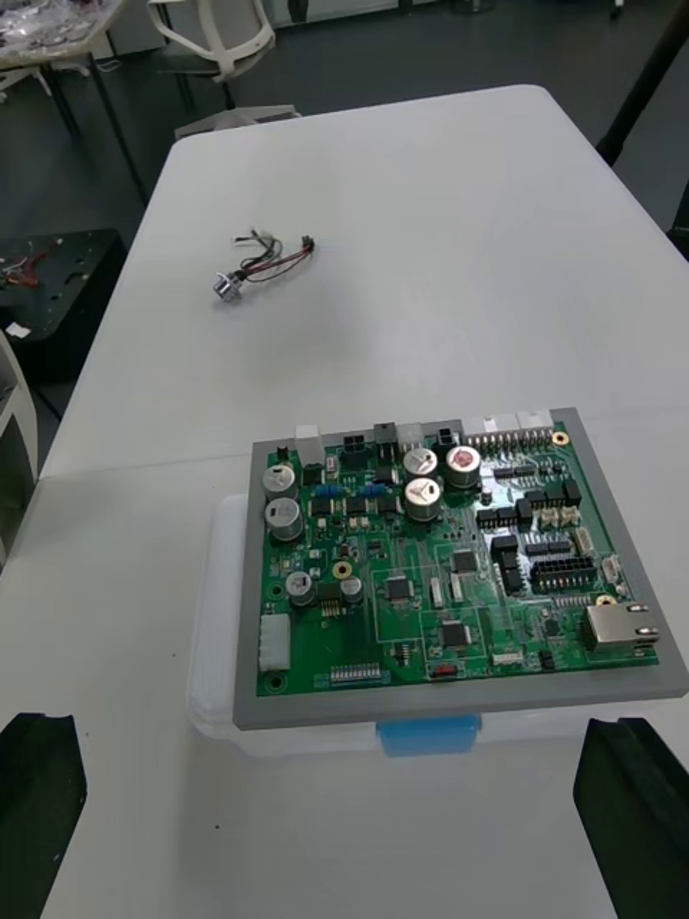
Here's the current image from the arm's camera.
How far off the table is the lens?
About 388mm.
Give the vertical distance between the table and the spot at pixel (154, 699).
About 0mm.
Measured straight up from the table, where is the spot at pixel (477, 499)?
About 140mm.
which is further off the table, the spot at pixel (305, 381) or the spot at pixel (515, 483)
The spot at pixel (515, 483).
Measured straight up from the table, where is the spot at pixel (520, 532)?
About 139mm.
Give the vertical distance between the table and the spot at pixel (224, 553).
About 106mm.
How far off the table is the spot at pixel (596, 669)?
About 137mm.
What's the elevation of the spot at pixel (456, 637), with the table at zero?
About 139mm.
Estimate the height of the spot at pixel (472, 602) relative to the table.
About 138mm.
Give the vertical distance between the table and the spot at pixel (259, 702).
About 137mm.
